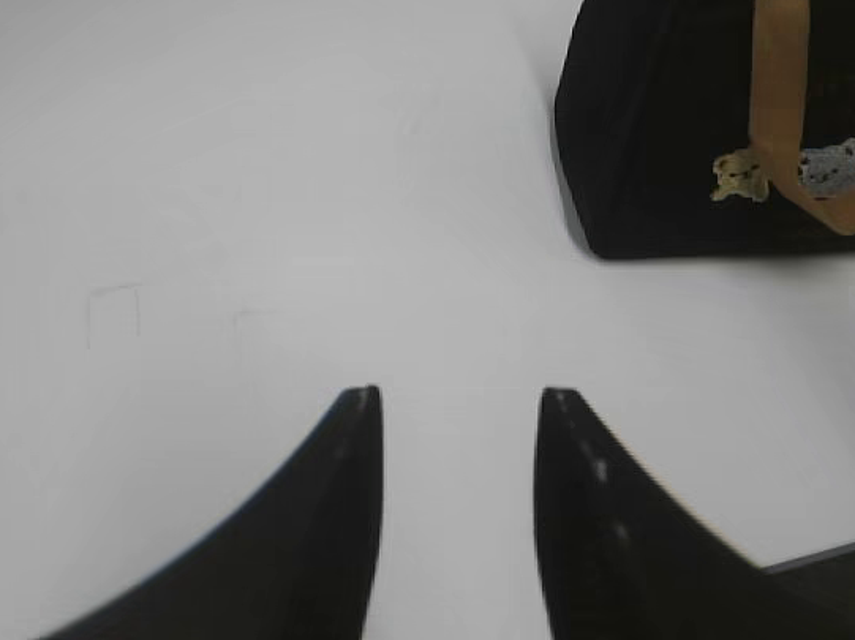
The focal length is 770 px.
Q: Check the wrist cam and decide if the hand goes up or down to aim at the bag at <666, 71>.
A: Up.
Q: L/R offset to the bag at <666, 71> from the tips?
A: 0.092 metres right.
